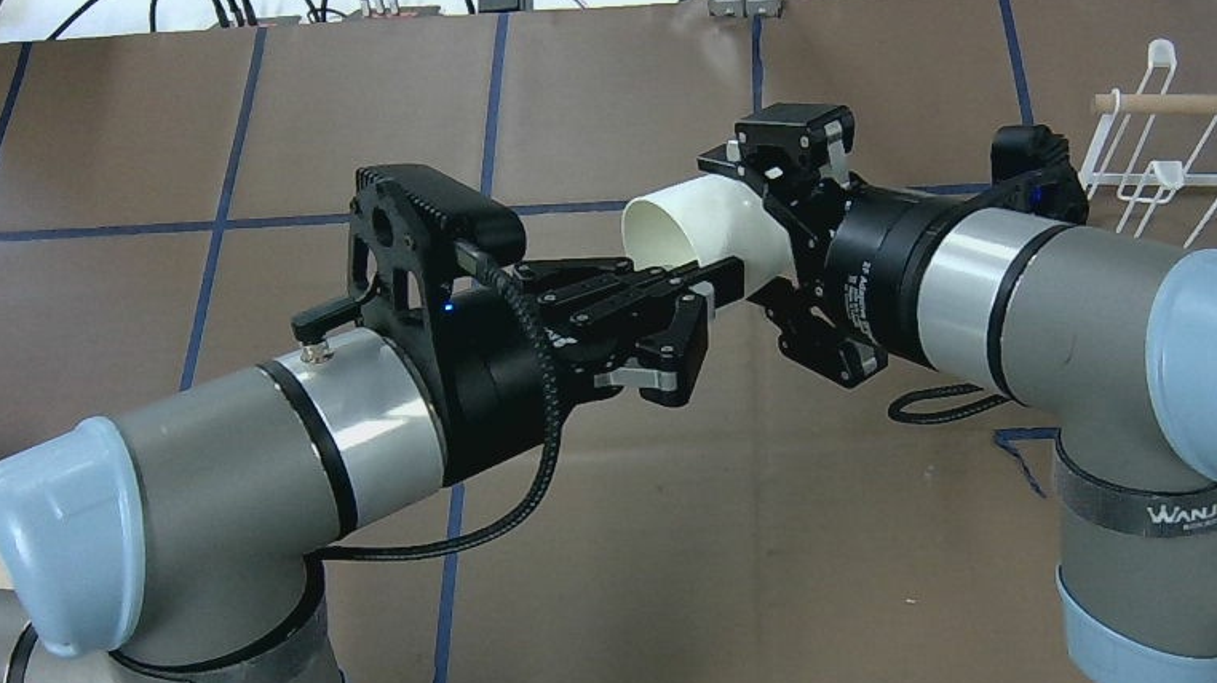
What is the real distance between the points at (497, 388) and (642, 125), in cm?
63.7
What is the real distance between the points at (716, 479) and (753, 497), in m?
0.032
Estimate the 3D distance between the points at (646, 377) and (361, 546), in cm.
47.3
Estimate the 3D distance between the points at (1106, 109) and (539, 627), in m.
0.554
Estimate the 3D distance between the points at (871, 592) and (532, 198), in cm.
46.5
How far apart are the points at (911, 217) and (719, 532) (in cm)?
42.1
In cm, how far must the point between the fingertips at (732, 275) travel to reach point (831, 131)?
9.3
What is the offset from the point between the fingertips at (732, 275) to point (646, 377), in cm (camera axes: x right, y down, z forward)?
-3.7, 5.8, -8.3
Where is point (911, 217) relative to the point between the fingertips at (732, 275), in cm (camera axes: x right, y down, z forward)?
7.7, -1.0, -9.0
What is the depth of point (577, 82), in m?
1.048
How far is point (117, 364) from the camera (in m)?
0.950
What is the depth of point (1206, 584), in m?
0.438
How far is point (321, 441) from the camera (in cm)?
41.3
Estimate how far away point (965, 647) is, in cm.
80.9
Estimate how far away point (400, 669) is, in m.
0.828
